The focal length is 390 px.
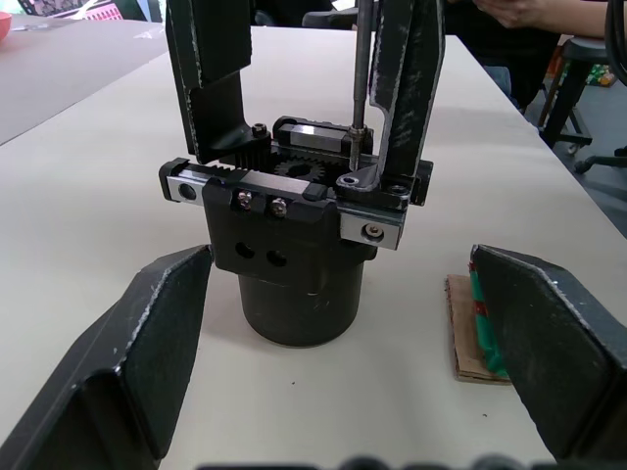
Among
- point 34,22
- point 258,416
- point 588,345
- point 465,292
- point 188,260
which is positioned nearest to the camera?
point 588,345

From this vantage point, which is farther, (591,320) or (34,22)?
(34,22)

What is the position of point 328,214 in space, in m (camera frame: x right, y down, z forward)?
(0.004, -0.004, 0.097)

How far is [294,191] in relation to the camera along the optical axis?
0.100m

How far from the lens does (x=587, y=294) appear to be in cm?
6.9

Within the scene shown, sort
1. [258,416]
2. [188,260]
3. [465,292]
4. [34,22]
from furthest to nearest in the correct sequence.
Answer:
[34,22] > [465,292] > [258,416] > [188,260]

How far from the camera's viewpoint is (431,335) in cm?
14.6

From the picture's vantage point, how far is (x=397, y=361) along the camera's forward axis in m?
0.137

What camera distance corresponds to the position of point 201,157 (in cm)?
11.9

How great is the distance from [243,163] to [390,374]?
0.088 metres

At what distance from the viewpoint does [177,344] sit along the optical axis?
75 millimetres

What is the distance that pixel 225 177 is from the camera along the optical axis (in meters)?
0.107

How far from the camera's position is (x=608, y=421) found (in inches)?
2.31

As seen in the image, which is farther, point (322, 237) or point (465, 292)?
point (465, 292)

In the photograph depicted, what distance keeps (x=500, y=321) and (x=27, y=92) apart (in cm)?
43.3

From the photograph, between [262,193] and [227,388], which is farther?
[227,388]

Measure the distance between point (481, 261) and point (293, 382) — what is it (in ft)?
0.239

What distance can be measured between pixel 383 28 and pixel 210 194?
5.8cm

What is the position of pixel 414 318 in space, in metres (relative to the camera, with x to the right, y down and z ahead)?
(0.040, 0.034, 0.152)

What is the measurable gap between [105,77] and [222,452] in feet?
1.326

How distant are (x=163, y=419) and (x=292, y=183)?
6.2cm

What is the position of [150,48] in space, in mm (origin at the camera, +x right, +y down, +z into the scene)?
(-213, -239, 499)

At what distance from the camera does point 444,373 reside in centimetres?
13.2
